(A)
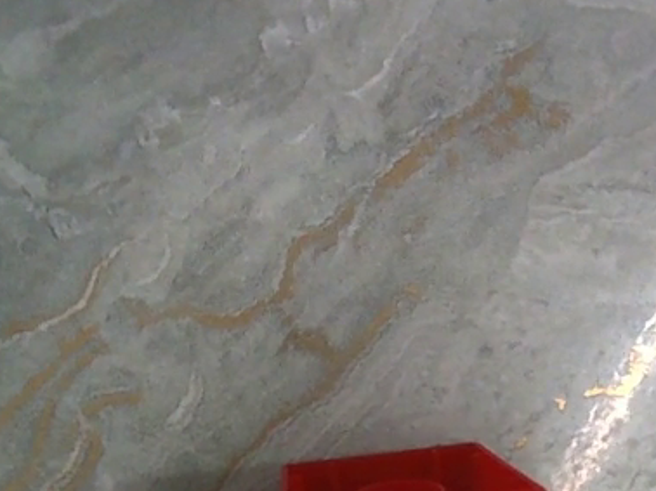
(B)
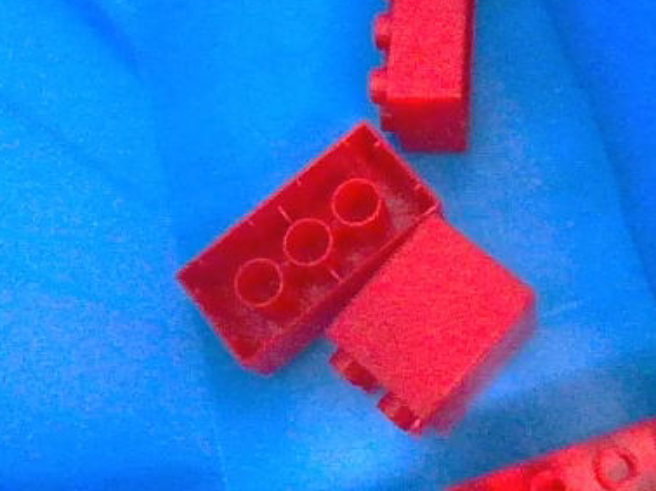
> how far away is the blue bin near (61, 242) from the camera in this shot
Estimated at 15.1 centimetres.
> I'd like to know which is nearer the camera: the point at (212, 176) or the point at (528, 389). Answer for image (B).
Going with the point at (528, 389).
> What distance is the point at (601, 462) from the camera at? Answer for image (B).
The camera is 14.5 centimetres from the point at (601, 462).
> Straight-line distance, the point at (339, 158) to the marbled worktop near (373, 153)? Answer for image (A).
My estimate is 0.6 centimetres.
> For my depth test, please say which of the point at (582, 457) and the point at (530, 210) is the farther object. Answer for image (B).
The point at (530, 210) is more distant.
